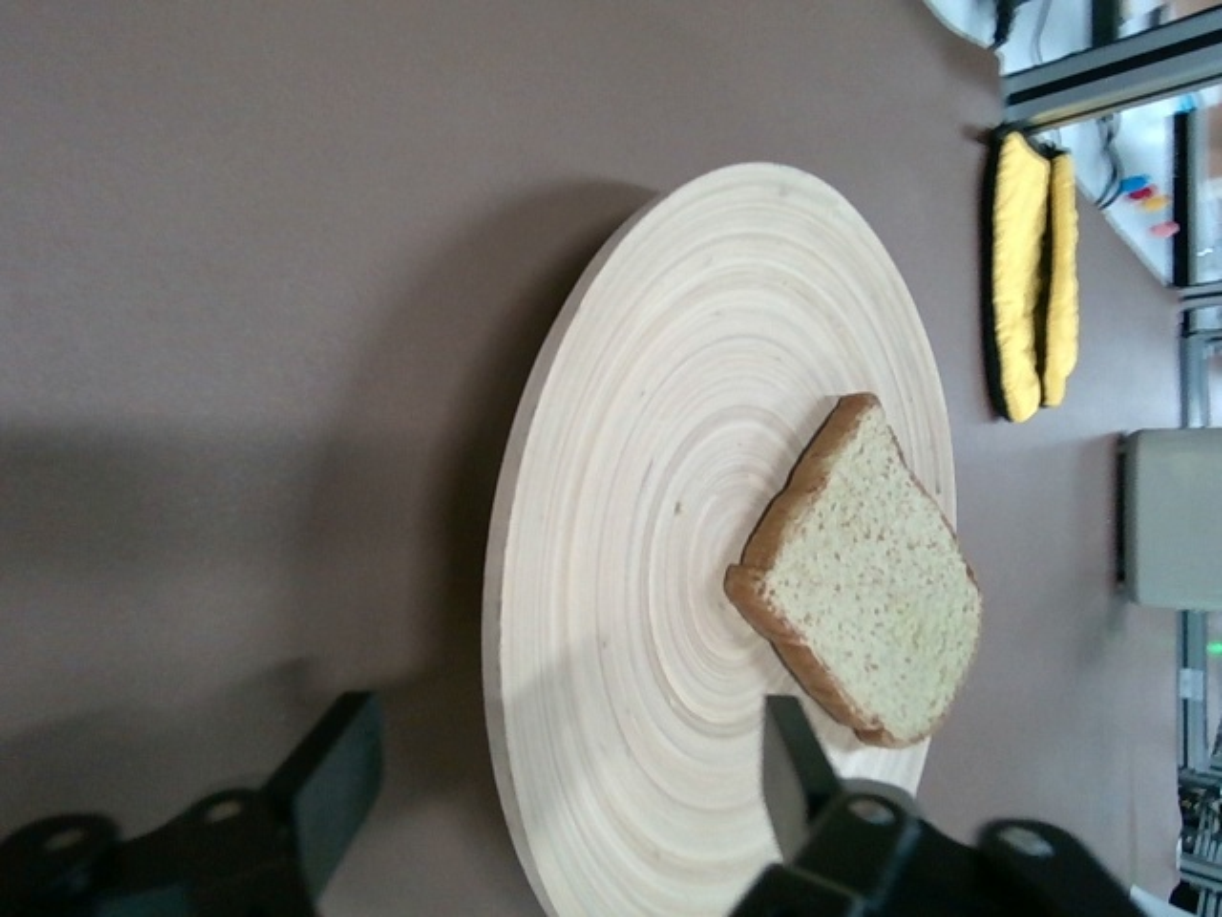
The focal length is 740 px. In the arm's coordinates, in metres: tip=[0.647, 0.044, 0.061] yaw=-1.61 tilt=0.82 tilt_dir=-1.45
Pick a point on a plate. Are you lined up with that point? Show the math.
Plate: pixel (631, 575)
Spot straight below the gripper: (506, 725)
Gap right in the image ≈ 0.072 m
Gap up in the image ≈ 0.028 m
Image right, in the arm's axes = (cos(yaw), sin(yaw)) = (cos(-1.61), sin(-1.61)) = (-0.039, -0.999)
Image up, in the arm's axes = (-sin(yaw), cos(yaw)) = (0.999, -0.039)
Move = gap right × image right + gap up × image up = 0.072 × (-0.039, -0.999) + 0.028 × (0.999, -0.039) = (0.025, -0.073) m
Target = tip + move = (0.647, 0.044) + (0.025, -0.073) = (0.672, -0.029) m
Length of the move = √(0.025² + (-0.073)²) = 0.077 m
Lined up (within 0.02 m)? 0.077 ≥ 0.02, so no
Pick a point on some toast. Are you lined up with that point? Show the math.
Toast: pixel (869, 575)
Spot straight below the gripper: (506, 725)
Gap right in the image ≈ 0.204 m
Gap up in the image ≈ 0.016 m
Image right, in the arm's axes = (cos(yaw), sin(yaw)) = (cos(-1.61), sin(-1.61)) = (-0.039, -0.999)
Image up, in the arm's axes = (-sin(yaw), cos(yaw)) = (0.999, -0.039)
Move = gap right × image right + gap up × image up = 0.204 × (-0.039, -0.999) + 0.016 × (0.999, -0.039) = (0.008, -0.204) m
Target = tip + move = (0.647, 0.044) + (0.008, -0.204) = (0.655, -0.160) m
Length of the move = √(0.008² + (-0.204)²) = 0.204 m
Lined up (within 0.02 m)? 0.204 ≥ 0.02, so no
